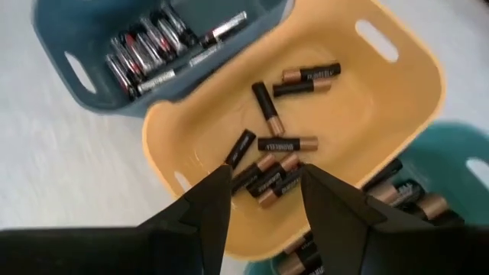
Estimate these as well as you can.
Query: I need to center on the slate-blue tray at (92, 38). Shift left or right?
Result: left
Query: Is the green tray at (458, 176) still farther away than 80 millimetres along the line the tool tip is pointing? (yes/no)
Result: no
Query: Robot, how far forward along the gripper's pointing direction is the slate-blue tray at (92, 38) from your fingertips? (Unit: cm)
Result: around 11.3 centimetres
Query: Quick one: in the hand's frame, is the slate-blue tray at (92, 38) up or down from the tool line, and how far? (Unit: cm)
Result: up by 6.0 centimetres
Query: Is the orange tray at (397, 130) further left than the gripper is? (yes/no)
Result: no
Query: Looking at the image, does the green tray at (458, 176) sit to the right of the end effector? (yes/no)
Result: yes
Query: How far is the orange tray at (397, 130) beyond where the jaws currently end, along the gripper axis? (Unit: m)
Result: around 0.039 metres
